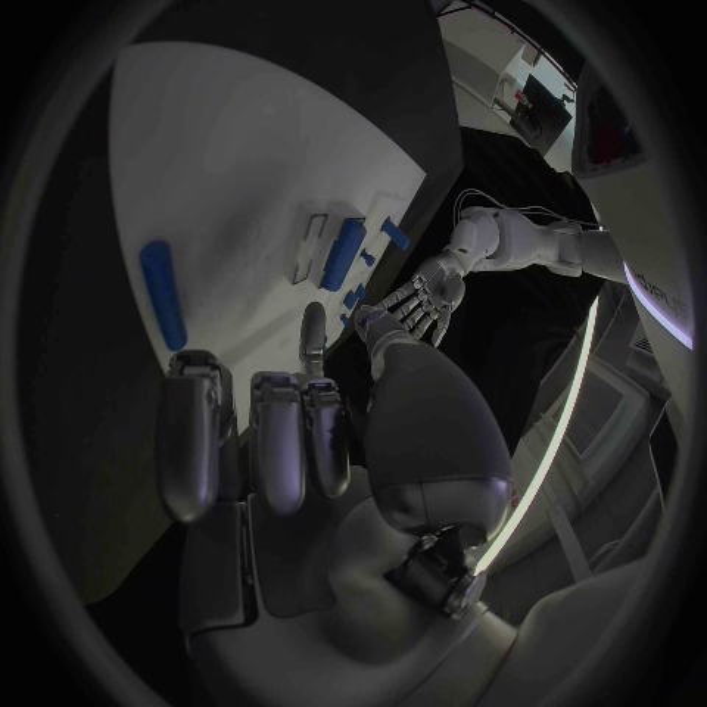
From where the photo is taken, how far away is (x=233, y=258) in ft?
0.34

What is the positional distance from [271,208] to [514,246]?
1.612 feet

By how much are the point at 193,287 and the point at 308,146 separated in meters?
0.09

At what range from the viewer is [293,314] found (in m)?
0.22

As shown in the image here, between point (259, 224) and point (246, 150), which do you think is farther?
point (259, 224)

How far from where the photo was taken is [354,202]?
0.17 meters

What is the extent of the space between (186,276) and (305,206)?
89 millimetres

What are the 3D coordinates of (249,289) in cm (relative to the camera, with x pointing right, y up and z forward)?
(-7.3, 3.8, 13.4)

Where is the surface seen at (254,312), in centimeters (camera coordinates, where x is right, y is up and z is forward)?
(-7.9, 2.7, 15.6)

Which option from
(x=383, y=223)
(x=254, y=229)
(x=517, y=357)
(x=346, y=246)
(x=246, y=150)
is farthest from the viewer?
(x=517, y=357)

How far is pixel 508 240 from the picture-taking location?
33.0cm

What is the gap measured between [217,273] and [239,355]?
0.09 m

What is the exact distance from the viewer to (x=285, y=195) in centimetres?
10.6

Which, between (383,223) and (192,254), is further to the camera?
(383,223)

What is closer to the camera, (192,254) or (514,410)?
(192,254)

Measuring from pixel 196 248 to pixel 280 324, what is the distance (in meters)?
0.13

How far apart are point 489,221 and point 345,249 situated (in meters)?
0.37

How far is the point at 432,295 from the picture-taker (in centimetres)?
37.8

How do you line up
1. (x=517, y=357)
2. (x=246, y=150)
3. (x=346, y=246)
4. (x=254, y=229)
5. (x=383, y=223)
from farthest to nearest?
(x=517, y=357) → (x=383, y=223) → (x=346, y=246) → (x=254, y=229) → (x=246, y=150)

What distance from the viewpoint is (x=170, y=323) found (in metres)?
0.08

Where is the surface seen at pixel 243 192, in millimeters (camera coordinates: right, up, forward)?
(-54, 67, 82)

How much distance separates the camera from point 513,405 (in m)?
0.84

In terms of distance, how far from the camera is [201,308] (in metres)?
0.10
